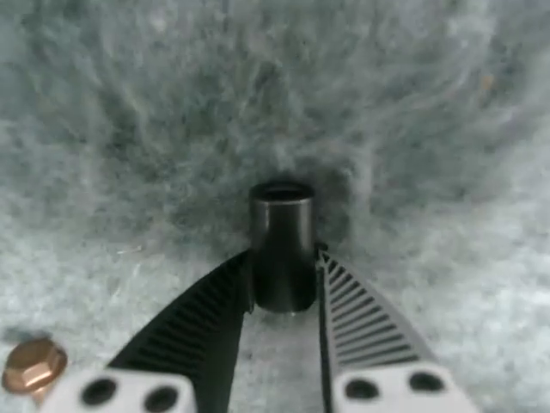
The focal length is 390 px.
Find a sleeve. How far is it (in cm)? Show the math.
Position in the image: (282, 244)
Edges: (282, 180), (284, 312)
Apparent span = sqrt((284 - 282)^2 + (312 - 180)^2) = 132 px
True span ≈ 3.9 cm
Distance = focal length * true span / apparent span = 390 * 3.9 / 132 = 11.5 cm
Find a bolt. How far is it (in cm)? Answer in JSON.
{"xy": [33, 366], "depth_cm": 13.5}
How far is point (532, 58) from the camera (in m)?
0.097
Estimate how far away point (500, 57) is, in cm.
9.8
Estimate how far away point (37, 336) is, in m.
0.148
